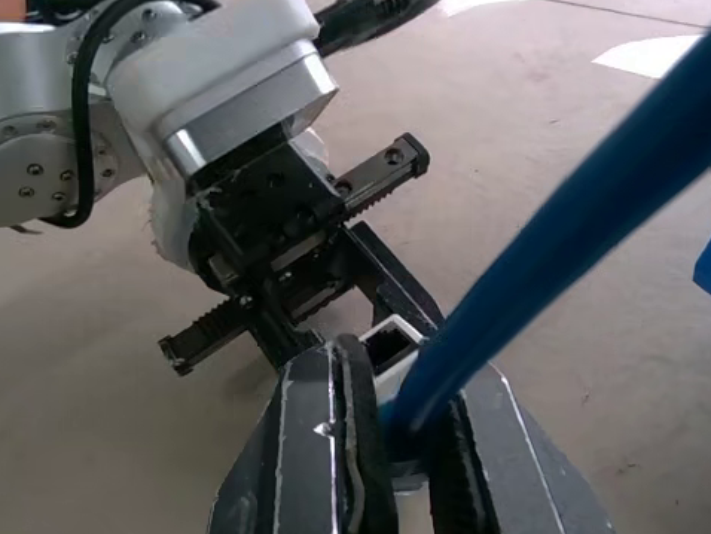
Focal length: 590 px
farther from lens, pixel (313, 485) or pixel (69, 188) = Pixel (69, 188).
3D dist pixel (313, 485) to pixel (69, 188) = 21.3 cm.
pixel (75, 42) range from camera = 21.5 cm.
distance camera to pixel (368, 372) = 8.0 cm.
